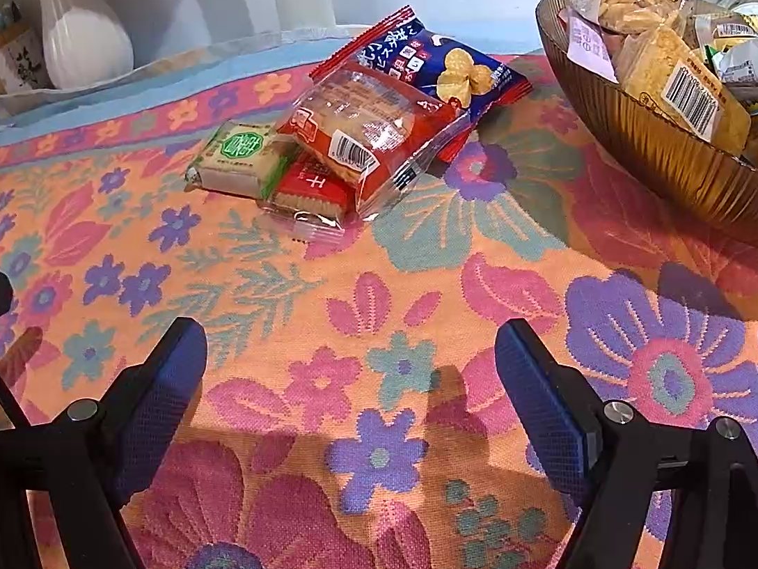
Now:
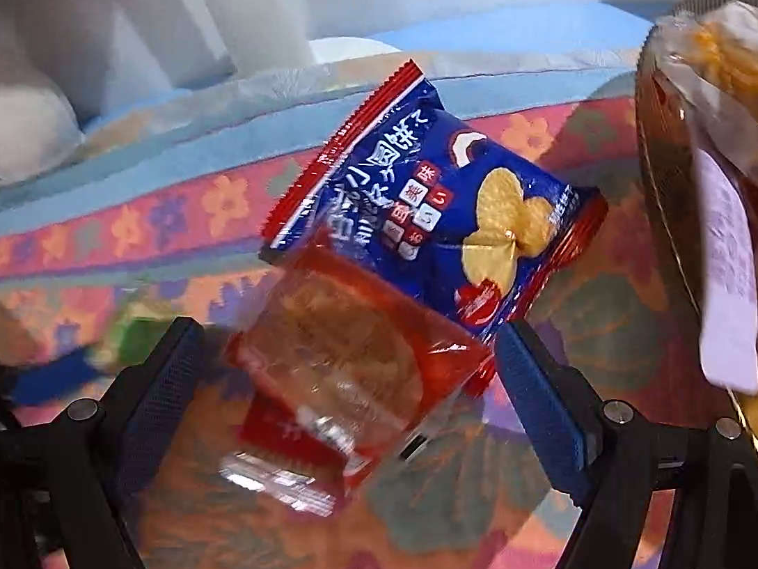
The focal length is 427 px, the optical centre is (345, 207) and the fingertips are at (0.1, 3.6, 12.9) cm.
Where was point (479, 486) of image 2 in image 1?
[458, 226]
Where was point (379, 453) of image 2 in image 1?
[384, 162]
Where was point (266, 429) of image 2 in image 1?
[297, 183]
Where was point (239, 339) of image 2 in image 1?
[290, 114]
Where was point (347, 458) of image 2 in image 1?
[362, 166]
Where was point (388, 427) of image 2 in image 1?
[391, 139]
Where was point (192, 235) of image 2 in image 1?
[243, 106]
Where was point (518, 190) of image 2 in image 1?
[470, 59]
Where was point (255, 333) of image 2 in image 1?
[303, 103]
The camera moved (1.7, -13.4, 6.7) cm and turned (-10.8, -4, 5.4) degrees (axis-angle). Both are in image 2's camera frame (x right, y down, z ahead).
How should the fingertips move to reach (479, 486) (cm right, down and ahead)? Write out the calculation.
Match in image 1: (458, 226)
Lens distortion: too large to triangulate
Depth ≈ 12.3 cm
Right of the camera ≈ 4.8 cm
Down from the camera ≈ 9.9 cm
Offset = (right, down, depth) − fingertips = (4.8, 9.9, 12.3) − (0.1, 3.6, 12.9) = (4.7, 6.3, -0.6) cm
Between the fingers? no
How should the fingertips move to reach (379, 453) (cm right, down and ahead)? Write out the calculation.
Match in image 1: (384, 162)
Lens distortion: too large to triangulate
Depth ≈ 11.5 cm
Right of the camera ≈ 1.0 cm
Down from the camera ≈ 7.6 cm
Offset = (right, down, depth) − fingertips = (1.0, 7.6, 11.5) − (0.1, 3.6, 12.9) = (0.9, 4.0, -1.4) cm
Between the fingers? no
